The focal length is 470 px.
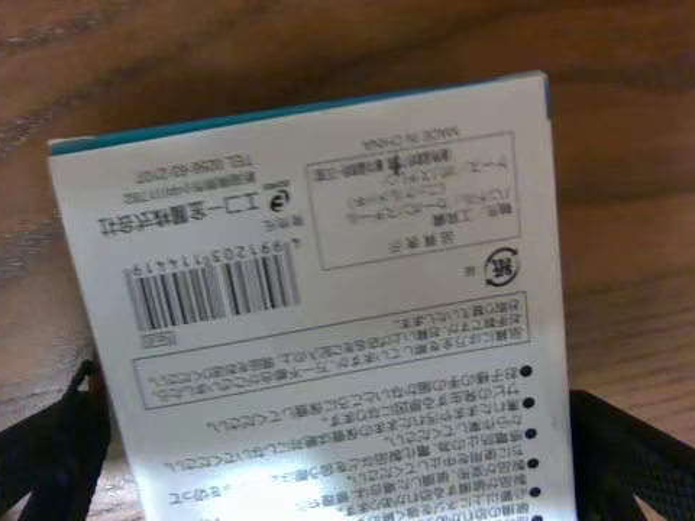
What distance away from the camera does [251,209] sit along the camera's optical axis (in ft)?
0.230

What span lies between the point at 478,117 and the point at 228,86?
0.046 metres

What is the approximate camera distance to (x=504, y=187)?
0.242 feet

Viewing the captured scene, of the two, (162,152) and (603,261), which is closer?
(162,152)

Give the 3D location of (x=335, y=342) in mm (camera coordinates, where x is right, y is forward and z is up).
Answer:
(-2, 75, -13)

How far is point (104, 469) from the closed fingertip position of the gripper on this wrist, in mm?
49

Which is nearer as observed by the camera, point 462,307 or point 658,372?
point 462,307

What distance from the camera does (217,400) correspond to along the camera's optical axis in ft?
0.247

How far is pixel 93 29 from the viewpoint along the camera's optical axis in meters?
0.083

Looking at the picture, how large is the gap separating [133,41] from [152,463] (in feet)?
0.245

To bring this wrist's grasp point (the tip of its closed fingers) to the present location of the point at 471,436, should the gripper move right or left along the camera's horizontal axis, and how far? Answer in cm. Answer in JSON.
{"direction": "right", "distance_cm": 2.6}

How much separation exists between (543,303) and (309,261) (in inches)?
1.54

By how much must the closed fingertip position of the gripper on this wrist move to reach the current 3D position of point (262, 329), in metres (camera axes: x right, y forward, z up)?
(-0.009, -0.021, 0.024)

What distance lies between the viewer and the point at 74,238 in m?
0.069

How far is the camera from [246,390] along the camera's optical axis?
0.075 metres

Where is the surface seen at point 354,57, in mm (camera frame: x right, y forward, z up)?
(1, 88, 38)

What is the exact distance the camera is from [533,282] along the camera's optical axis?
0.077 meters

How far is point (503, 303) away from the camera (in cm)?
7.7

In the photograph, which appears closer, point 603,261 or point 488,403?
point 488,403

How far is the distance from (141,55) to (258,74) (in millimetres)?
22

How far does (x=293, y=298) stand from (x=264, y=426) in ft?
0.073

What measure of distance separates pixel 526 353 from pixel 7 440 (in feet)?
0.268

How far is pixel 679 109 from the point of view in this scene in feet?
0.316

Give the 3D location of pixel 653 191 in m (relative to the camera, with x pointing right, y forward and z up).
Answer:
(0.063, 0.099, 0.014)
